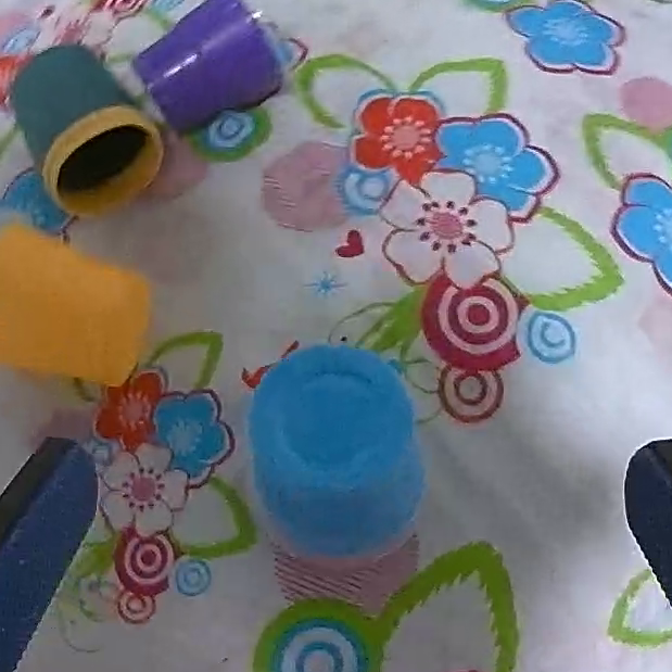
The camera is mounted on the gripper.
**Question:** If the arm drove the camera straight at either of the blue cup at (338, 473) or the purple cup at (216, 62) at the same speed, which would leave more time to stop before impact?
**Answer:** The purple cup.

**Question:** Suppose someone exchanges the positions of the blue cup at (338, 473) and the purple cup at (216, 62); where would the blue cup at (338, 473) sit relative to the purple cup at (216, 62) in the photo, left or right?
**Answer:** Left.

**Question:** Would a robot that believes the purple cup at (216, 62) is further left than the blue cup at (338, 473) in this view be mistaken?
**Answer:** No.

